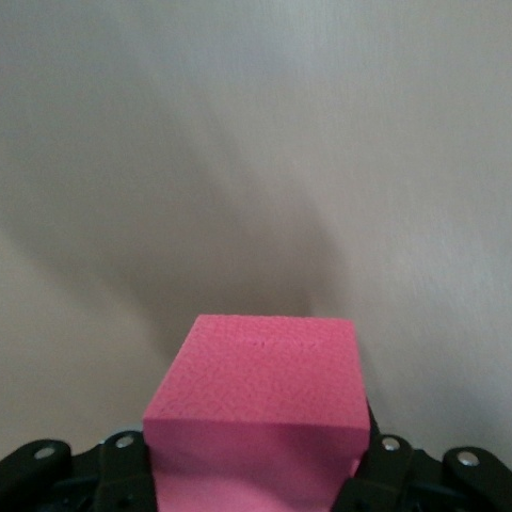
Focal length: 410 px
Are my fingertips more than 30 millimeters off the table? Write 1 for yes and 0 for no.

1.

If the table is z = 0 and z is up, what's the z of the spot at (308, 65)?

Approx. 0 millimeters.

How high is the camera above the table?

Approx. 188 millimeters.

